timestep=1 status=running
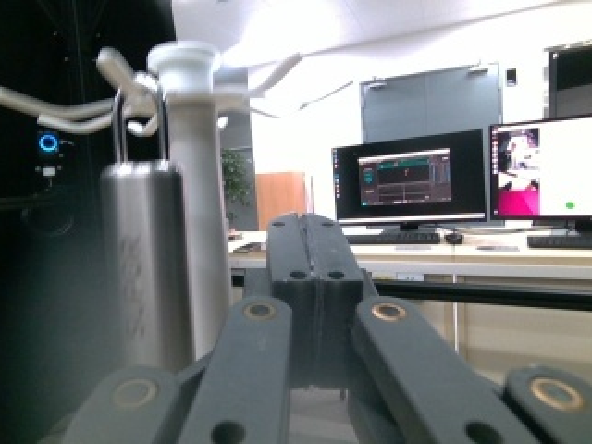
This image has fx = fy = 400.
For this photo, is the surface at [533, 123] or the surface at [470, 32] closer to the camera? surface at [533, 123]
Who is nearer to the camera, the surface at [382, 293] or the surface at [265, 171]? surface at [382, 293]
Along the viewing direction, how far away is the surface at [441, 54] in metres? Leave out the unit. 4.29
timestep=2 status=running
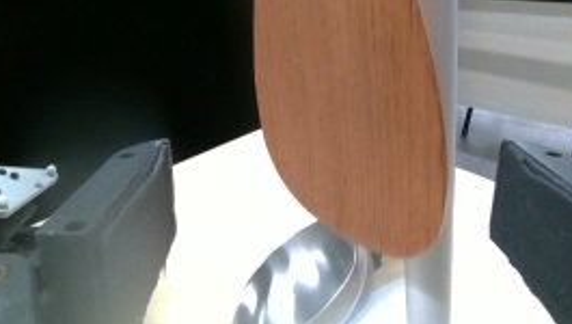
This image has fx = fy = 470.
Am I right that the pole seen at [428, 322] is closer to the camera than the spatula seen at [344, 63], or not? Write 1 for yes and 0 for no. 0
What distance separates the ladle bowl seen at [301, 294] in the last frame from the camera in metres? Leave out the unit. 0.21
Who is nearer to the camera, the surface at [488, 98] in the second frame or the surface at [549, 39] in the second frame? surface at [549, 39] in the second frame
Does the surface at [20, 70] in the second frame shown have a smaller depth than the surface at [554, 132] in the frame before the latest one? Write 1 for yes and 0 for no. 1
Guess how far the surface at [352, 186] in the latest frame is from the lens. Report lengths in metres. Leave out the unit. 0.13
